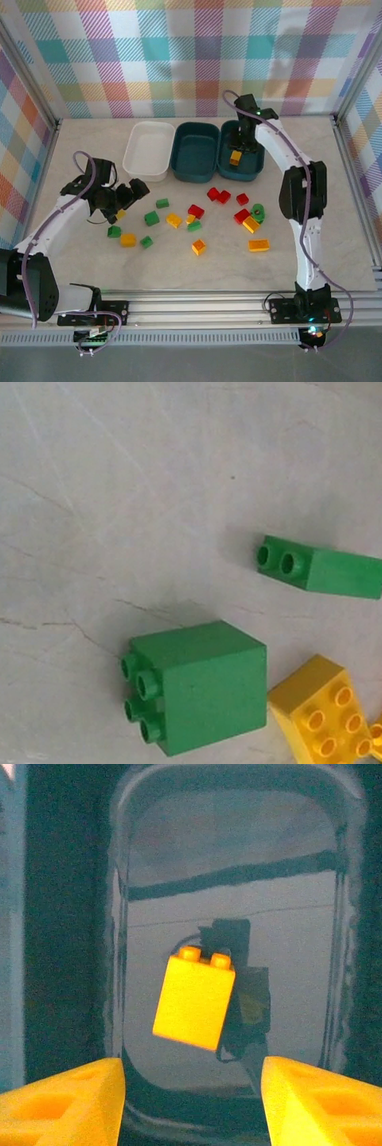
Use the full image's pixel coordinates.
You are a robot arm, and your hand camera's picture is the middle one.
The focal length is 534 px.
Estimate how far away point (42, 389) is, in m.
0.15
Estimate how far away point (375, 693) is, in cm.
26.7
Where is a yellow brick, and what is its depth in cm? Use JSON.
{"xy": [324, 717], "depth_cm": 22.2}
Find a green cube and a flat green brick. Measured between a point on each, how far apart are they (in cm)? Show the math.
Green cube: pixel (196, 684), depth ≈ 17.1 cm
Flat green brick: pixel (321, 565), depth ≈ 18.6 cm
Difference across the image ≈ 5.7 cm
Depth difference = 18.6 − 17.1 = 1.5 cm
Distance = √(difference across the image² + depth difference²) = √(5.7² + 1.5²) = 5.9 cm
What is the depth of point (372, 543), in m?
0.24
